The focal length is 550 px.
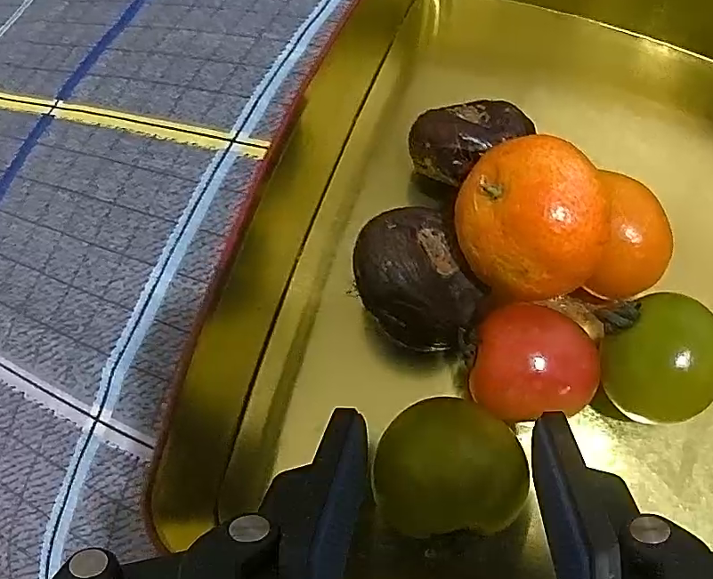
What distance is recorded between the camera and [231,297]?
12.7cm

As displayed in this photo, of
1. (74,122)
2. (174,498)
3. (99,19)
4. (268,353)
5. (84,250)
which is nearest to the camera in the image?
(174,498)

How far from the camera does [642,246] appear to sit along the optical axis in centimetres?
13.3

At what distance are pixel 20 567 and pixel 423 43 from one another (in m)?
0.246

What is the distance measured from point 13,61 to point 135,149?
0.130 metres

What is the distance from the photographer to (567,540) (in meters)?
0.078

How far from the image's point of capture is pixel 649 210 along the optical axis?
0.441 feet

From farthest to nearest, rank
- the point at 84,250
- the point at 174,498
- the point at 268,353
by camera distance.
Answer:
the point at 84,250 > the point at 268,353 > the point at 174,498

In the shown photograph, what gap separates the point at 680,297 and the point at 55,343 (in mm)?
196

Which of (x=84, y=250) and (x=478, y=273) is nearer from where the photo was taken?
(x=478, y=273)

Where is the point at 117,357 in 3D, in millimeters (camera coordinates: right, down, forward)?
(-79, 22, 166)

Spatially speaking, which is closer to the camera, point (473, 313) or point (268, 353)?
point (473, 313)

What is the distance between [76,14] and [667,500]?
0.345m

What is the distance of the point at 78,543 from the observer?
14.3 cm

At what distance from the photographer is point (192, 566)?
71 millimetres

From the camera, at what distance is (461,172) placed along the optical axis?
0.497 feet

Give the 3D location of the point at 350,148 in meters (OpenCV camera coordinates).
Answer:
(-0.003, -0.049, 0.186)

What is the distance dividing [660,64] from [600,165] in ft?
0.230

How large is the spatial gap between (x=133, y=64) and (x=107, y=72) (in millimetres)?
14

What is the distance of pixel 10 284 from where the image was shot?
0.596 feet

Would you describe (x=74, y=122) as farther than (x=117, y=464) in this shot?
Yes

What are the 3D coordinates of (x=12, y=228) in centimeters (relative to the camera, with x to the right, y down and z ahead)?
(-14.3, -2.4, 19.3)

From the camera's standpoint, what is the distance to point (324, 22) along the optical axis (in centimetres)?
21.8
